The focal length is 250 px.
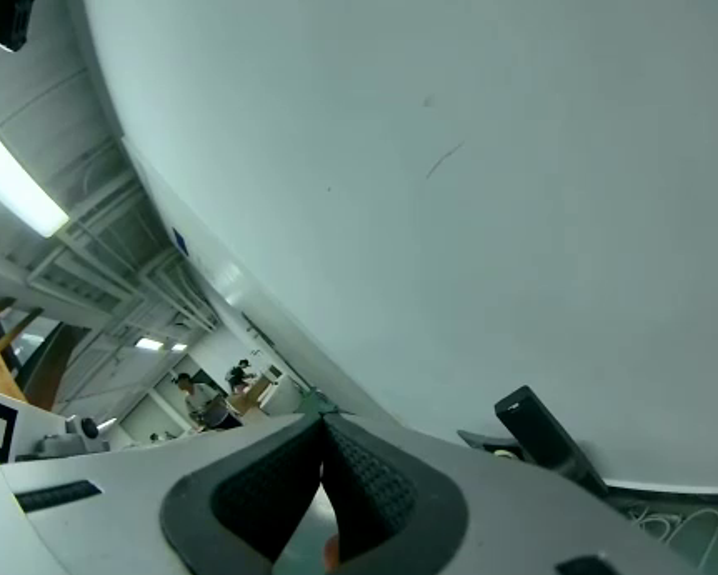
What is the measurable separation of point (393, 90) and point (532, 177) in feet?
0.518

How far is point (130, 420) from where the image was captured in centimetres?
461.5

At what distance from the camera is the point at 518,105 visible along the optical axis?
0.168 m

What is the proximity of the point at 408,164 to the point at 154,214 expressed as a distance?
2.156 metres

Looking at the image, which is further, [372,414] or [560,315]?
[372,414]

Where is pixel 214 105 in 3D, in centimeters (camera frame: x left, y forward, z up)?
(26.7, 36.6, 34.9)

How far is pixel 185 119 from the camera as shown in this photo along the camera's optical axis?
447 mm

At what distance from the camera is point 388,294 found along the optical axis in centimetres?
47.6

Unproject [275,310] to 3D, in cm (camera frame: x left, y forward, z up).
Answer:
(37.2, 108.3, -10.6)

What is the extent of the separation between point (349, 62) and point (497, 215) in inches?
8.94

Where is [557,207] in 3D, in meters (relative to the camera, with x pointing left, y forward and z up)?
(-0.192, 0.207, 0.074)

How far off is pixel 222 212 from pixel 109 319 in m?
2.709

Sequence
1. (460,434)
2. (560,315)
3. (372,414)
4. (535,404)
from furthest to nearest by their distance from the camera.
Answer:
(372,414) → (460,434) → (560,315) → (535,404)

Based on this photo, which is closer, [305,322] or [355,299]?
[355,299]

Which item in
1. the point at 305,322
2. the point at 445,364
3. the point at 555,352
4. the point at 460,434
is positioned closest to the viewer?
the point at 555,352

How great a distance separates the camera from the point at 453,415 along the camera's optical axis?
0.683 meters

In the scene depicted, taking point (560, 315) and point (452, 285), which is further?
point (452, 285)

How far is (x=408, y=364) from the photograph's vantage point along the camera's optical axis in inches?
24.87

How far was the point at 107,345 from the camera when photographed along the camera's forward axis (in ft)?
7.424

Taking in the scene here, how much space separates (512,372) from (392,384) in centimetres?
47.2

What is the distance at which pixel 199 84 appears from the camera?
0.342m

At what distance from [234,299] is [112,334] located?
2.336 m

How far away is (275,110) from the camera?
311 millimetres
